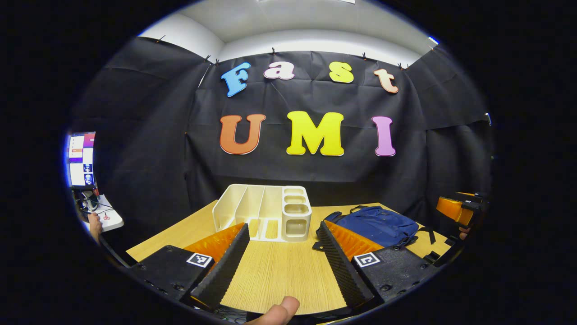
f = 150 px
- Is the spot at (270, 206) in excess of 30 cm from the lens?
- Yes
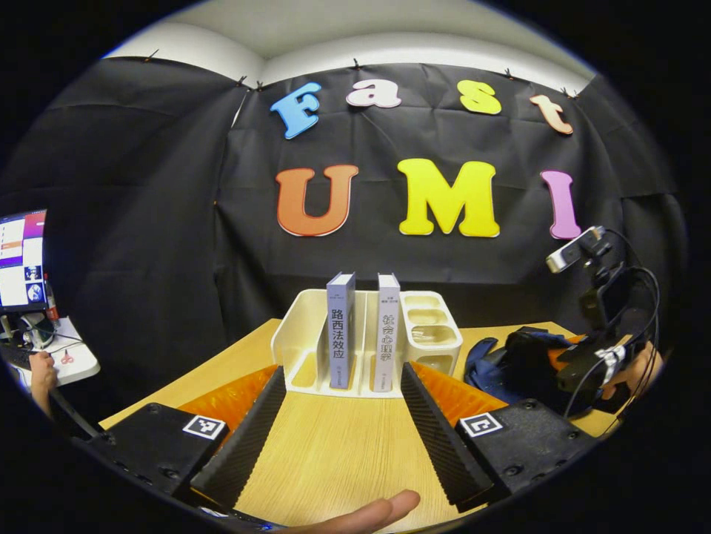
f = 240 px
- Is the spot at (384, 412) in excess of 50 cm from the lens?
- No
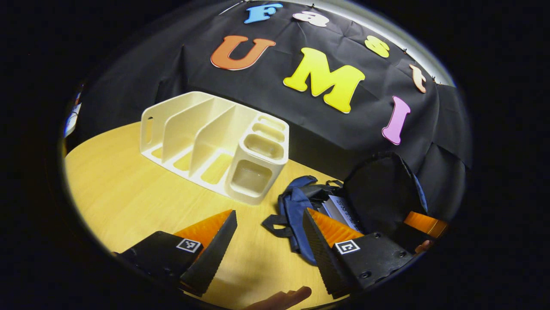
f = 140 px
- Is the spot at (278, 105) in excess of 40 cm from the lens?
- Yes
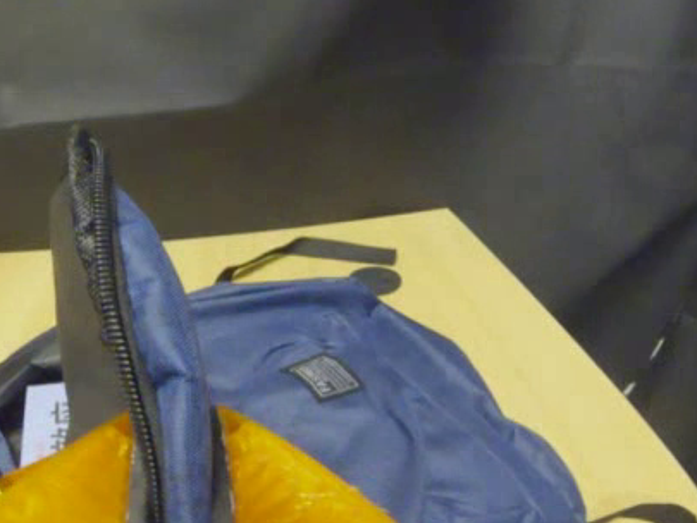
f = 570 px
- Is the spot at (470, 83) in excess of 50 cm from the lens?
- Yes
